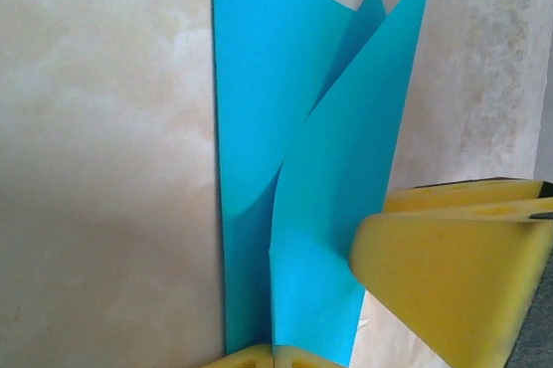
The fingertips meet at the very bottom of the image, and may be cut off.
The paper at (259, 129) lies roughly 0.05 m from the fingertips.
